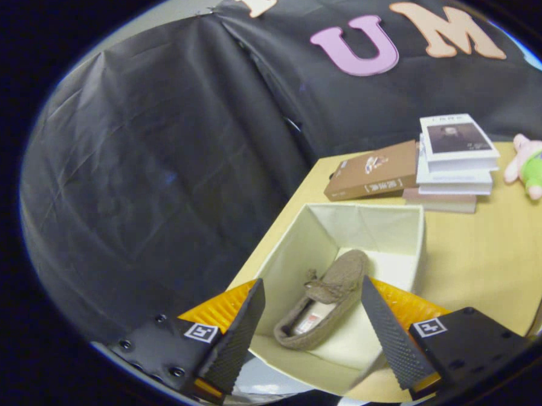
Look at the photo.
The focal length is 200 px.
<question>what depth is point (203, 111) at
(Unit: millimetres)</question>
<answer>667 millimetres.</answer>
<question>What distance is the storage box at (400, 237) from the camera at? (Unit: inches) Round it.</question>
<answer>10 inches.</answer>
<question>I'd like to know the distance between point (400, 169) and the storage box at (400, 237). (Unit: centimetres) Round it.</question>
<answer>21 centimetres.</answer>
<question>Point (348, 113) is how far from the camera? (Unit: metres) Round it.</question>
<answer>0.71 metres.</answer>
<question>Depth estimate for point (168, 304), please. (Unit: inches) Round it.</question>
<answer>22 inches.</answer>
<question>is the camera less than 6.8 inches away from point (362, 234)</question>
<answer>No.</answer>
